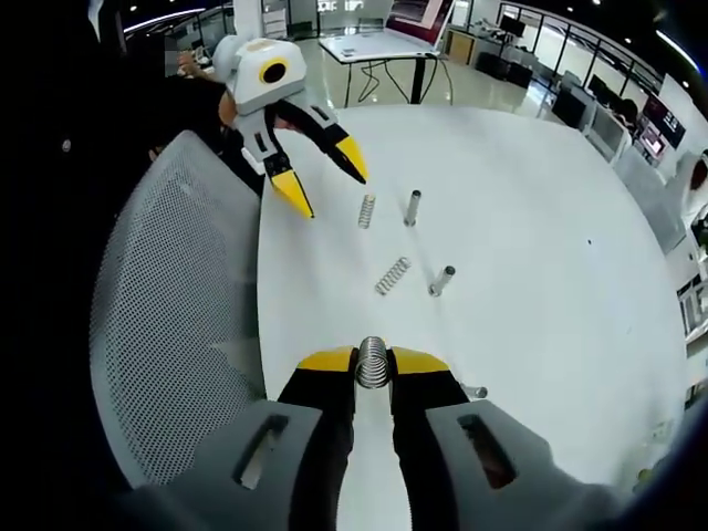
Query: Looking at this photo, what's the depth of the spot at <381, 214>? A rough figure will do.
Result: Looking through the camera, the spot at <381, 214> is about 35 cm away.
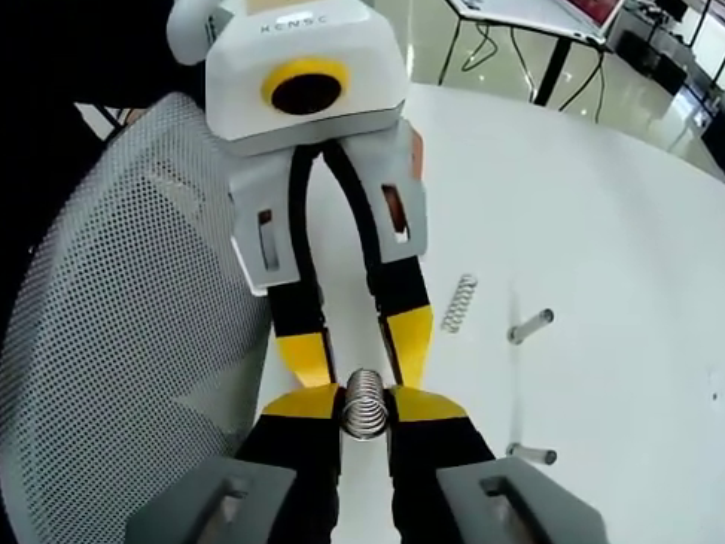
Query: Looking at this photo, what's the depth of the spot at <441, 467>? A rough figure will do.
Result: Looking through the camera, the spot at <441, 467> is about 6 cm away.
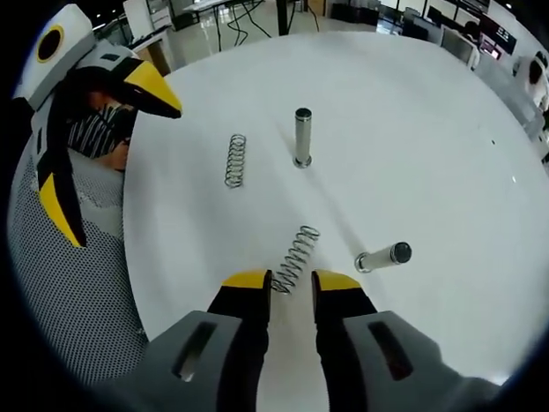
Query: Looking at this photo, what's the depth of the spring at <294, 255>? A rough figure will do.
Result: Looking through the camera, the spring at <294, 255> is about 14 cm away.
